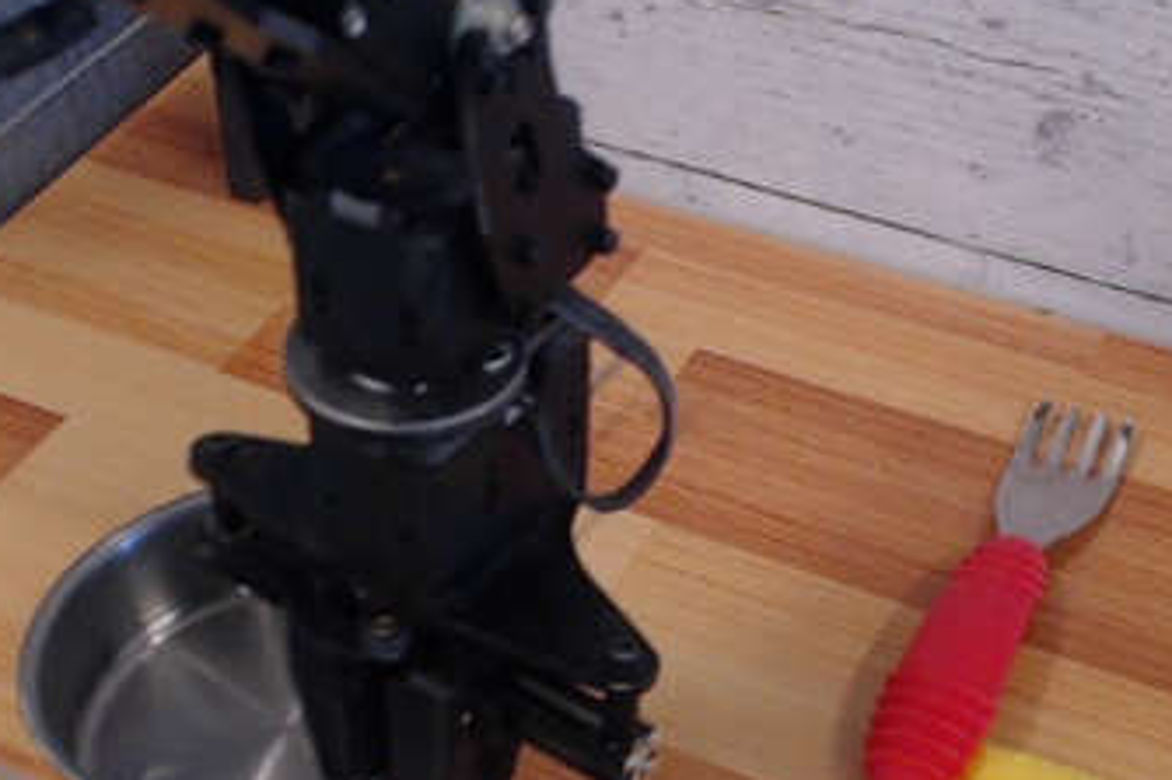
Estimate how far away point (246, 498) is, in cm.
38.9
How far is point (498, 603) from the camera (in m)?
0.372
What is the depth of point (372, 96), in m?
0.287
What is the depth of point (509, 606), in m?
0.372
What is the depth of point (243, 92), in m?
0.319
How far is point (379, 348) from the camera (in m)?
0.338
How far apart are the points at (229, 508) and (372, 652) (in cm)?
4.0
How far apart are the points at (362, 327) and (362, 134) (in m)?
0.030
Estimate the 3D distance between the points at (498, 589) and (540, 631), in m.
0.013
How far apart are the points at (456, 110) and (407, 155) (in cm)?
3.2
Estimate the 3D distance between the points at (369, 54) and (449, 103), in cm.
2.6
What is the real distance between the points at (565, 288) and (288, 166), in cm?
4.8
